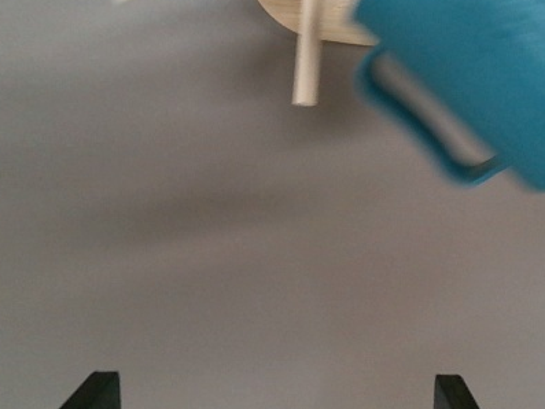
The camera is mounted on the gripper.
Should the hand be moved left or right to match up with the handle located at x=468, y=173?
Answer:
right
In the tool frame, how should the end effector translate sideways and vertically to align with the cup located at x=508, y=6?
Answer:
right by 2.7 in / up by 4.6 in
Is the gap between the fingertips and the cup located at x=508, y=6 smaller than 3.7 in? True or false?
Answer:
false
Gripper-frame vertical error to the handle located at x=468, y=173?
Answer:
up by 2.3 in
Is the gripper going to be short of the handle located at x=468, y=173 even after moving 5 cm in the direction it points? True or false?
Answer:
true
